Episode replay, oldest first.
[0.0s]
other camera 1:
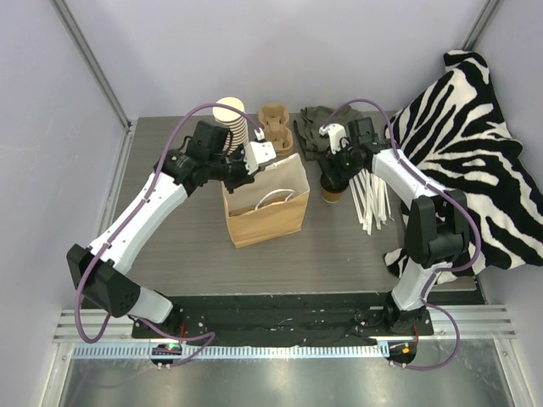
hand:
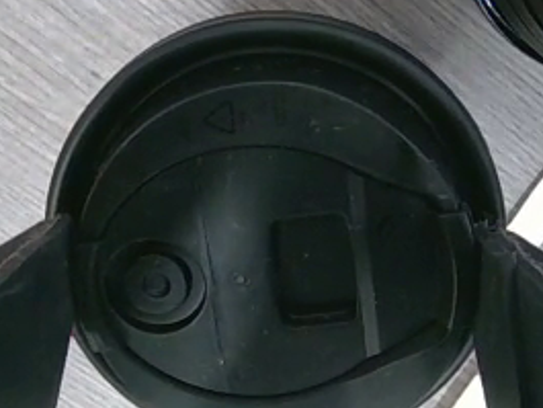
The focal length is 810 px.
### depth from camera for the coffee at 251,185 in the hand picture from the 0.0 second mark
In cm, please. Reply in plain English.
The coffee at 251,185 in the hand picture from the 0.0 second mark sits about 13 centimetres away.

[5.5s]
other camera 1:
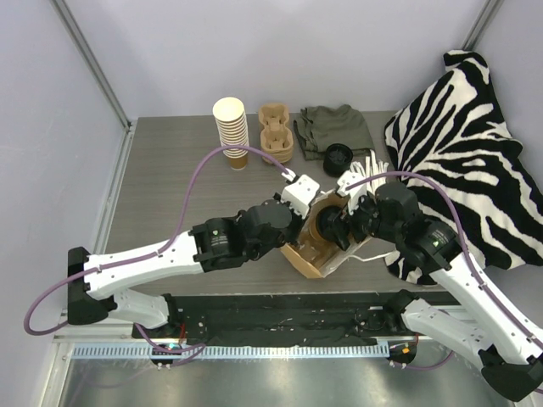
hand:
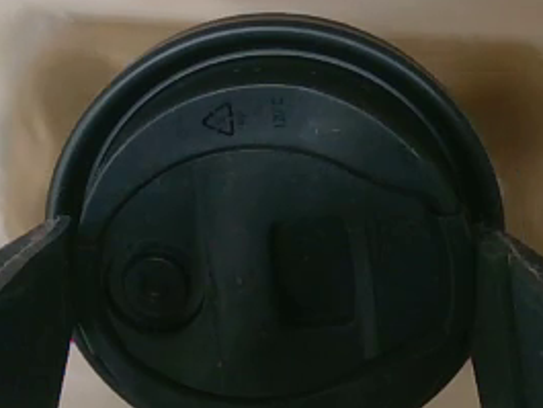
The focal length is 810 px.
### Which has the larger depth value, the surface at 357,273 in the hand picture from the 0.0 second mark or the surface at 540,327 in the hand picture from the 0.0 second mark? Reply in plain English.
The surface at 357,273 in the hand picture from the 0.0 second mark.

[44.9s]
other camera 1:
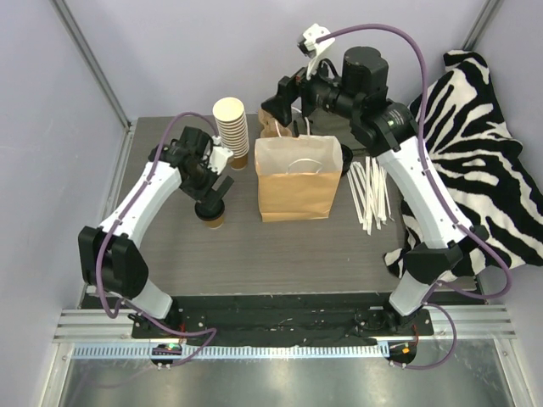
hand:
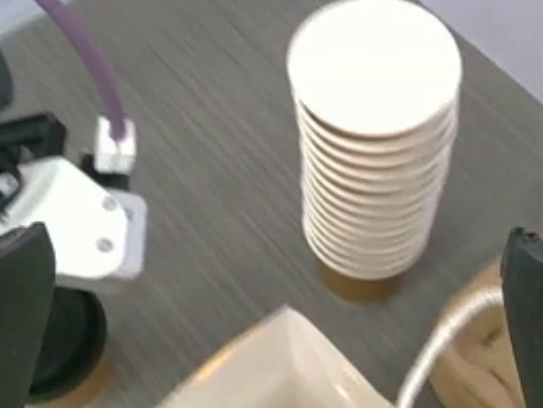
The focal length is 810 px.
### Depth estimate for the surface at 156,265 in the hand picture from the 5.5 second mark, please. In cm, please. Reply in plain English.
Close to 14 centimetres.

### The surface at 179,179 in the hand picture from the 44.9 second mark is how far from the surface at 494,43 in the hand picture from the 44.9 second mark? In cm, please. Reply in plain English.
My estimate is 31 centimetres.

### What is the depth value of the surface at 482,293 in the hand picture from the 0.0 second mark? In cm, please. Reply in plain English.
Somewhere near 15 centimetres.

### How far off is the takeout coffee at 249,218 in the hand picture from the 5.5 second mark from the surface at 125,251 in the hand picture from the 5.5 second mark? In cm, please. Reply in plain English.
Around 2 centimetres, point to point.

